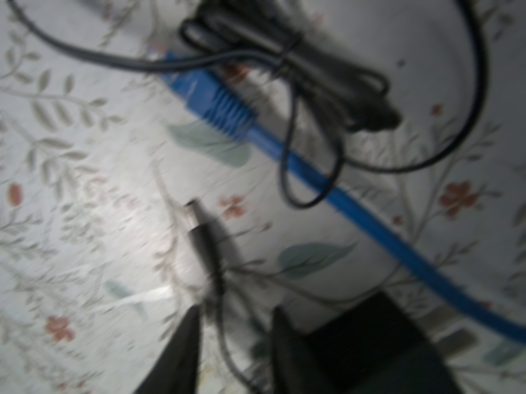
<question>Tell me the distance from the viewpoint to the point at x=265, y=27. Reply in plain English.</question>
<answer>Close to 0.063 meters.</answer>
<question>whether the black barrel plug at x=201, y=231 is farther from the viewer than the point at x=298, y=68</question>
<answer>yes</answer>
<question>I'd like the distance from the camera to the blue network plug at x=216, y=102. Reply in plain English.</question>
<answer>Estimated at 0.069 meters.</answer>
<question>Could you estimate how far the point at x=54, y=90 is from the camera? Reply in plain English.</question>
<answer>Roughly 0.075 meters from the viewpoint.</answer>
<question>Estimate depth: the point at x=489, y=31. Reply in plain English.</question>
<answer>Somewhere near 0.083 meters.</answer>
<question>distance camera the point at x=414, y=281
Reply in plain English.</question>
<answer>About 0.102 meters.</answer>
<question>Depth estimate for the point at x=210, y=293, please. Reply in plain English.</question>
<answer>Estimated at 0.097 meters.</answer>
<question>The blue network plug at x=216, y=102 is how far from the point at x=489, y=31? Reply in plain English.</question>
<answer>approx 0.094 meters</answer>
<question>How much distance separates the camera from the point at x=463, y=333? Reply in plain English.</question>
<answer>About 0.109 meters from the camera.</answer>
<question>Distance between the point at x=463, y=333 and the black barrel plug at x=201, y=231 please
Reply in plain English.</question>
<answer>Straight line: 0.121 meters.</answer>
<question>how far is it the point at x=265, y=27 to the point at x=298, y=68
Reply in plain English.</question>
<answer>The distance is about 0.014 meters.</answer>
